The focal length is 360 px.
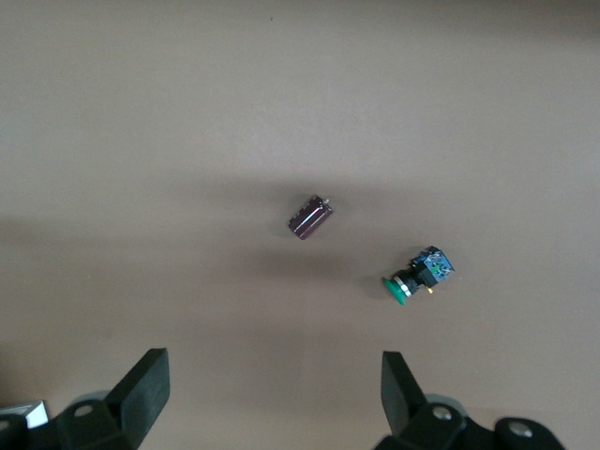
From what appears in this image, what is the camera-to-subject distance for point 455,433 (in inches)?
3.79

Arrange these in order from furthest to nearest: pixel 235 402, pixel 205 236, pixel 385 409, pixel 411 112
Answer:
1. pixel 235 402
2. pixel 205 236
3. pixel 411 112
4. pixel 385 409

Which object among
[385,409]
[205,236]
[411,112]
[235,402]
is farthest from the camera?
[235,402]

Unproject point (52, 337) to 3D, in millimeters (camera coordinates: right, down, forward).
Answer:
(-344, 153, 493)

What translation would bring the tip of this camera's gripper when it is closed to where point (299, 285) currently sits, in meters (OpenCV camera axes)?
(0.007, 0.017, 0.309)

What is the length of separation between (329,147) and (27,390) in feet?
1.762

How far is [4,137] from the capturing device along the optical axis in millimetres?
446

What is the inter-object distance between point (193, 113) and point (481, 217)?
378 millimetres

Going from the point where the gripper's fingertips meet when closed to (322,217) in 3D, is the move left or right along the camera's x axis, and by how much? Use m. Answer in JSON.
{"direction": "right", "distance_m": 0.035}

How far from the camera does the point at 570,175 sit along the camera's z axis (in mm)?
441

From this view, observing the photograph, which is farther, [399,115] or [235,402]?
[235,402]

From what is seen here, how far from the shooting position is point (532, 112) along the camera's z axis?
1.407ft

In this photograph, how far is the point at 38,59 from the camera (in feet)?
1.410

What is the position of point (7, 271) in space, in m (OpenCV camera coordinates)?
(-0.391, 0.060, 0.477)

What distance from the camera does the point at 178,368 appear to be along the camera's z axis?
0.498m

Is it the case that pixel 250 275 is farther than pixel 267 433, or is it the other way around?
pixel 267 433

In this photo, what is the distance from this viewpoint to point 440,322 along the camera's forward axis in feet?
1.569

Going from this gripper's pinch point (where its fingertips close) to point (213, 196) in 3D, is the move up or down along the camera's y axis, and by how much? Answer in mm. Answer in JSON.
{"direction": "up", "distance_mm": 97}

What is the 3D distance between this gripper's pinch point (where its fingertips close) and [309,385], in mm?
371

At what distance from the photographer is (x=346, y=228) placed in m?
0.458

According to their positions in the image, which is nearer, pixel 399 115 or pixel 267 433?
pixel 399 115

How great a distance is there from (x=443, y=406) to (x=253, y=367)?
0.425 metres

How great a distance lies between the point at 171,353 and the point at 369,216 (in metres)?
0.326

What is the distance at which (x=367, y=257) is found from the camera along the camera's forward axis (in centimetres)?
46.4

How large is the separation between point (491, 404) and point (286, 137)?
18.01 inches

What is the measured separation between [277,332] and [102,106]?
359 millimetres

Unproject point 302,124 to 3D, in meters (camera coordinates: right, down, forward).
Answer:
(0.000, -0.123, 0.437)
